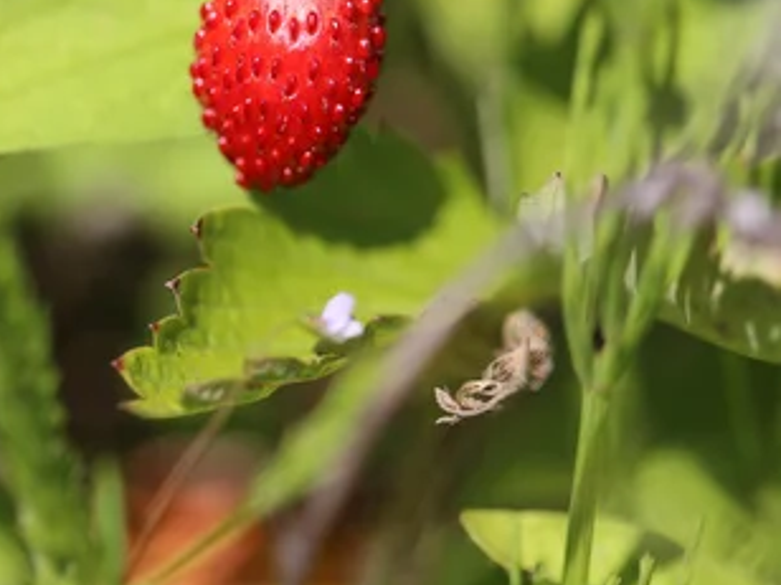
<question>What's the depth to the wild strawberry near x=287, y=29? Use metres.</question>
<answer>The depth is 0.153 metres.</answer>
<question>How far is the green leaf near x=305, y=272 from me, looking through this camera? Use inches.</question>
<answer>Estimated at 6.3 inches.</answer>
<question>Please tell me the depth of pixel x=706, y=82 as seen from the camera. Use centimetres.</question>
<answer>That's 16.9 centimetres.</answer>
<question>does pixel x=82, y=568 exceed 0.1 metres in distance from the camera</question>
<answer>yes</answer>
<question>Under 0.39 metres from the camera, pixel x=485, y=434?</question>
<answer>yes</answer>
